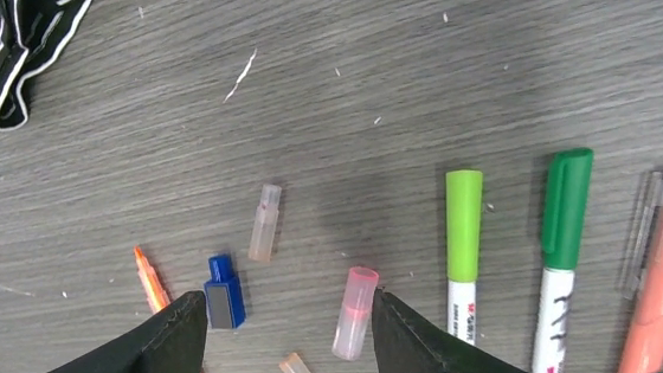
Query: left or right to line up w/ the pink pen at pixel (649, 333)?
Result: Right, as far as I can tell.
Query: left or right to line up w/ the small translucent pinkish pen cap at pixel (362, 280)?
Result: Right, as far as I can tell.
Query: How far must the end effector move forward until its tips are level with the small translucent pinkish pen cap at pixel (362, 280)?
Result: The small translucent pinkish pen cap at pixel (362, 280): 1.1 inches.
